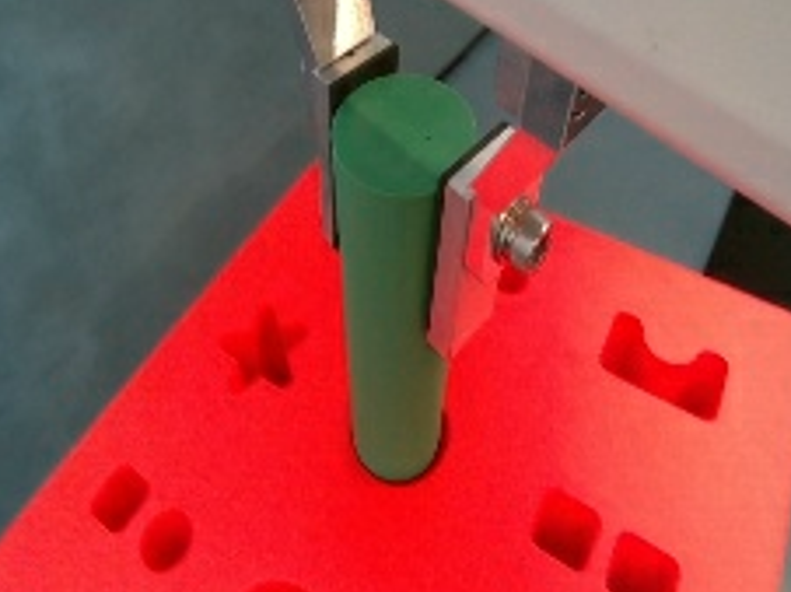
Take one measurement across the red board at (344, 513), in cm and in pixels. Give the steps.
Physical size ≈ 24.7 cm
Opposite edges: (59, 467), (778, 583)
Size in the image = √((778 − 59)² + (583 − 467)²) = 728 px
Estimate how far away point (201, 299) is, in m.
0.25
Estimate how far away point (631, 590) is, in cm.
18.4
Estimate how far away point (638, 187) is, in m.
0.33
